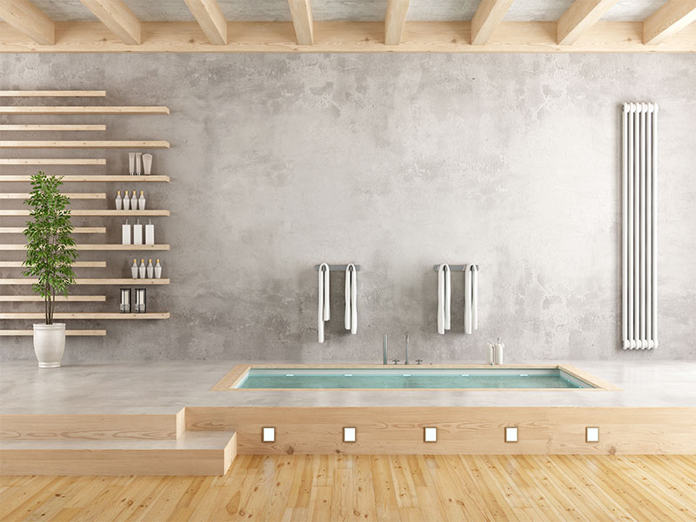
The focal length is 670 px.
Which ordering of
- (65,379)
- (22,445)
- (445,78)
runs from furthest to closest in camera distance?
1. (445,78)
2. (65,379)
3. (22,445)

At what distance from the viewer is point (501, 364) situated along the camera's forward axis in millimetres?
5762

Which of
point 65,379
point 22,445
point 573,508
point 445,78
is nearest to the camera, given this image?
point 573,508

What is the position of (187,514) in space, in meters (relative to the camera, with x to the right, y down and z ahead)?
(-0.76, 1.20, 3.18)

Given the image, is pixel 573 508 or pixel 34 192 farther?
pixel 34 192

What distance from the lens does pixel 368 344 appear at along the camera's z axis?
240 inches

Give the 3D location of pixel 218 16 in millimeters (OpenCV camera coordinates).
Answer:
(-1075, -2031, 5594)

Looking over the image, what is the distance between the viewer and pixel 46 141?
6.00 meters

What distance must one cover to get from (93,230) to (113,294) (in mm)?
609

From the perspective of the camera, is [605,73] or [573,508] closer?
[573,508]

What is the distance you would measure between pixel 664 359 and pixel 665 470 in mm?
2494

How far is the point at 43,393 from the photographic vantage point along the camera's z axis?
461 cm

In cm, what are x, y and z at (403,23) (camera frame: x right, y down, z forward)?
(45, -193, 546)

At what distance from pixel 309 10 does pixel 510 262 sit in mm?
2782

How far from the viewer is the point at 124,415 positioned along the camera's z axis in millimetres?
3973

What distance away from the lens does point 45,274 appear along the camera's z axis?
18.2 ft

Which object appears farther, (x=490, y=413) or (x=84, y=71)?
(x=84, y=71)

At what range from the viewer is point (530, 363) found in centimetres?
587

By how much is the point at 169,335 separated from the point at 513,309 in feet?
10.3

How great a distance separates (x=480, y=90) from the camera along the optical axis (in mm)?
6070

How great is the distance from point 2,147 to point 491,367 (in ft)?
15.4

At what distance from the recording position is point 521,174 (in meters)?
6.09

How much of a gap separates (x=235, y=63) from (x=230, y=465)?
367 cm
